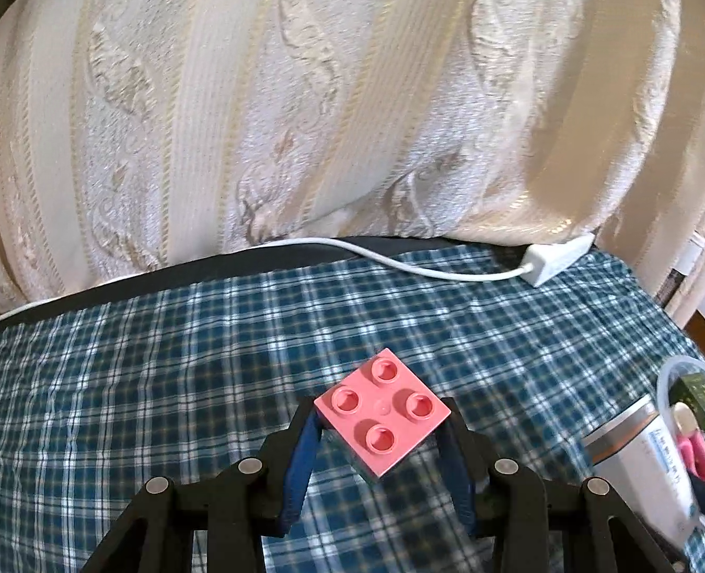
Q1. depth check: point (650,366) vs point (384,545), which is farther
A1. point (650,366)

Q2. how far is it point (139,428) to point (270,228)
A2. 23.0 cm

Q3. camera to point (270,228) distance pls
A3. 33.1 cm

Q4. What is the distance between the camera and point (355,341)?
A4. 25.7 cm

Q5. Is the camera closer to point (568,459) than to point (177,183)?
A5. yep

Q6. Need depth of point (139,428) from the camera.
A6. 18.0 cm

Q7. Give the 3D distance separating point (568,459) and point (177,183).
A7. 40.9 cm

